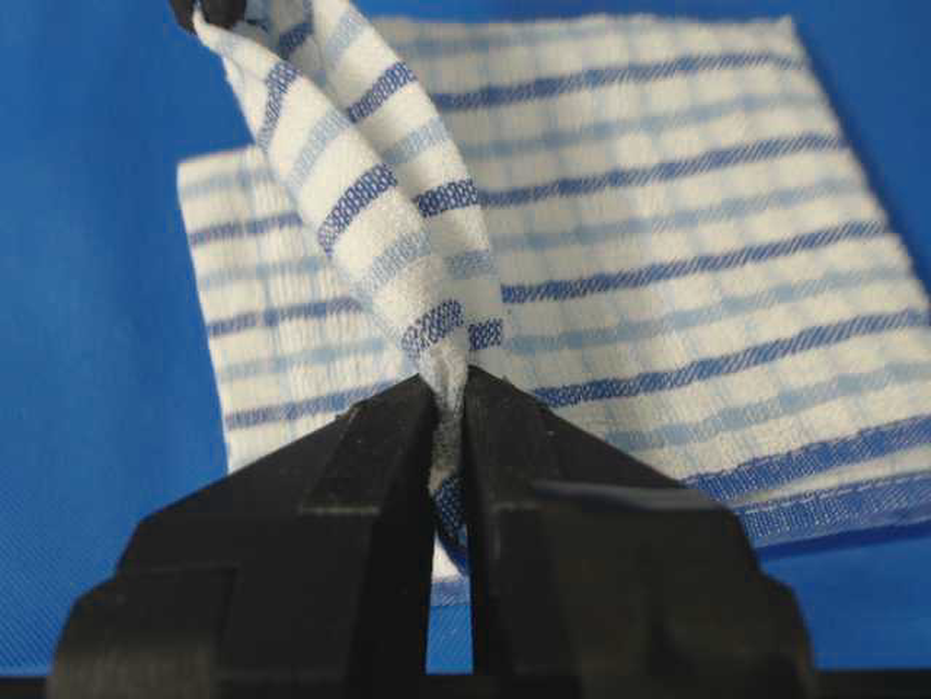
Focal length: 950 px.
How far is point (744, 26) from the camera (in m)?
0.28
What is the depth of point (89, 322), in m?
0.26
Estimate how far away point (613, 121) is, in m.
0.26
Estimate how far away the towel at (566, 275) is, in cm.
25.2
